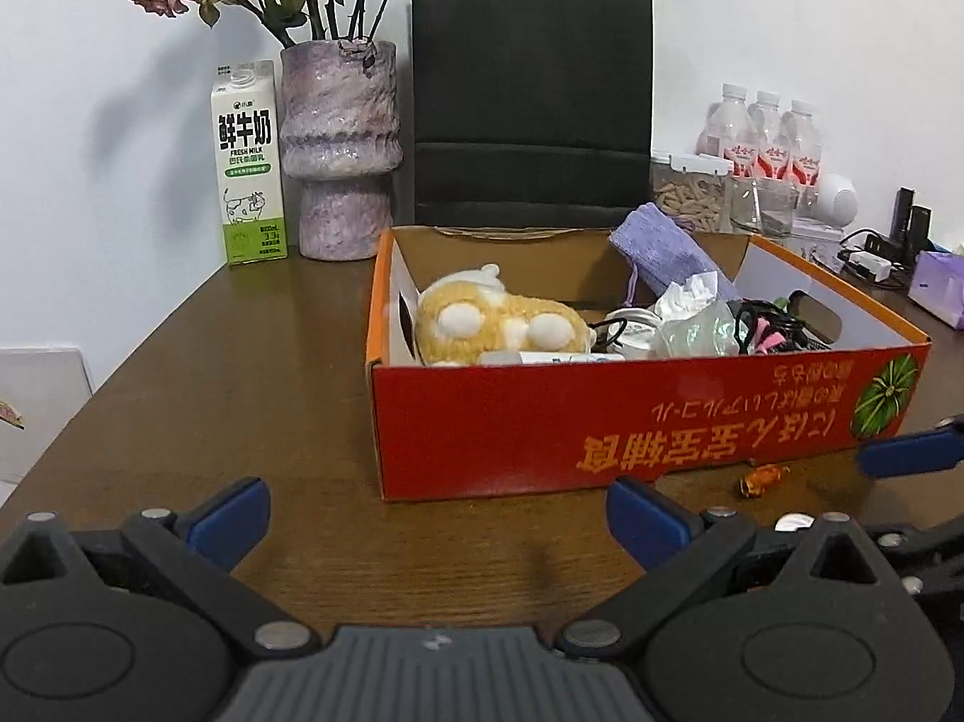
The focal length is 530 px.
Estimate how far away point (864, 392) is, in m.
0.223
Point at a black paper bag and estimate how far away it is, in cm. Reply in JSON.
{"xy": [533, 98], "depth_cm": 49.9}
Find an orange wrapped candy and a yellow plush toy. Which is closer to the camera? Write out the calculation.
Orange wrapped candy: pixel (760, 480), depth ≈ 21.6 cm
Yellow plush toy: pixel (501, 328), depth ≈ 29.6 cm
Comparison: 21.6 < 29.6
Closer: orange wrapped candy
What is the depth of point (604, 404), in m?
0.210
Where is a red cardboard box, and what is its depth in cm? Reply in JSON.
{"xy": [622, 423], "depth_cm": 21.6}
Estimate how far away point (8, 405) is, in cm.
78.1
